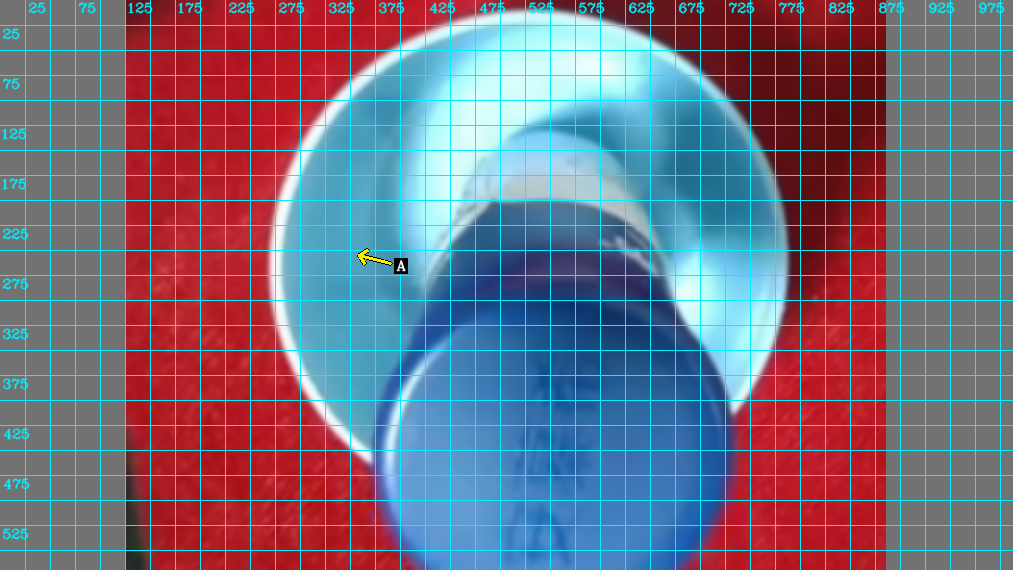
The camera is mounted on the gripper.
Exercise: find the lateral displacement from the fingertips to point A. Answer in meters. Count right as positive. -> -0.084
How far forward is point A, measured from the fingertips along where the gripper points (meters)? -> 0.214
